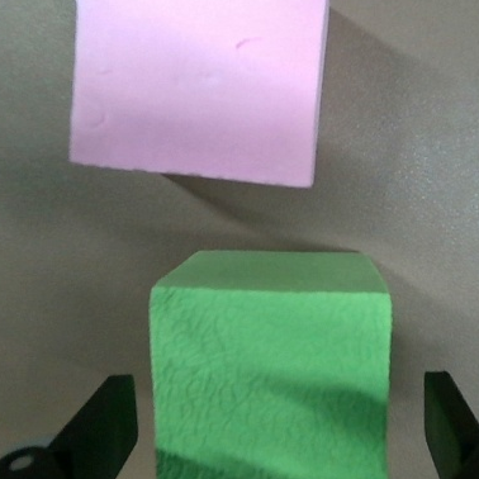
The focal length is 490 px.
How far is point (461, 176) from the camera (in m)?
0.17
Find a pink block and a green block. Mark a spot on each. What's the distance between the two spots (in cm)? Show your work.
Pink block: pixel (204, 53), depth ~ 11.6 cm
Green block: pixel (274, 383), depth ~ 11.7 cm
Difference across the image ~ 8.0 cm
Depth difference = 11.7 - 11.6 = 0.1 cm
Straight-line distance = sqrt(difference across the image**2 + depth difference**2) = sqrt(8.0**2 + 0.1**2) = 8.0 cm
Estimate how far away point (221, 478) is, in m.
0.12
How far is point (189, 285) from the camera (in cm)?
12.0
